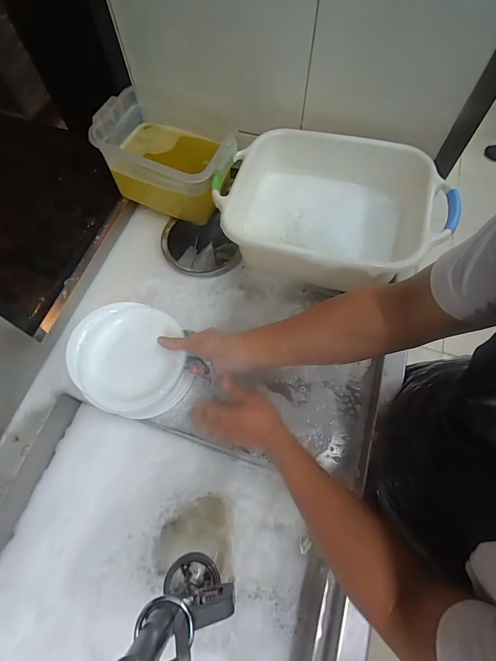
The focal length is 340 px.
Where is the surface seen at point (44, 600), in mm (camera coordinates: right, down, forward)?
(-354, 472, 588)

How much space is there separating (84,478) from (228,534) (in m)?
0.301

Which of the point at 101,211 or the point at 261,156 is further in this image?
the point at 101,211

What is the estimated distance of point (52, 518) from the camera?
25.14 inches

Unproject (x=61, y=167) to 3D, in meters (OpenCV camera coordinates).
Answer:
(-0.442, -0.385, 0.798)

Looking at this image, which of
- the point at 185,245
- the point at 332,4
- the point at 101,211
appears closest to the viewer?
the point at 332,4

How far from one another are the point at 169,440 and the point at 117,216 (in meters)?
0.517

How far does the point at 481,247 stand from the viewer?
312mm

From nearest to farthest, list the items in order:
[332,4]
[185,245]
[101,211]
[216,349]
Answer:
[216,349], [332,4], [101,211], [185,245]

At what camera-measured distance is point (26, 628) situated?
1.877 feet

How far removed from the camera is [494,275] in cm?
30.5

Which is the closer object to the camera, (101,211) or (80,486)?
(80,486)

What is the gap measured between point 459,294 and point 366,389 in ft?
1.082

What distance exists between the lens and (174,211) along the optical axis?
0.772m

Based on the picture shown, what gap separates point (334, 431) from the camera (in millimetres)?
609

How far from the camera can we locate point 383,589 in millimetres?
332

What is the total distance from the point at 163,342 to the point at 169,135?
19.62 inches

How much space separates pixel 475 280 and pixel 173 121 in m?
0.708

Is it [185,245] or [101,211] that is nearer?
[101,211]

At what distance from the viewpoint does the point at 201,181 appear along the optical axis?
644 millimetres

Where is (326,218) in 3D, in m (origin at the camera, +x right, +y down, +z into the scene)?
(0.170, -0.244, 0.732)

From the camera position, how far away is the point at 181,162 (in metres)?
0.768

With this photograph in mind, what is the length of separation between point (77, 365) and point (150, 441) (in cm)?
21.5
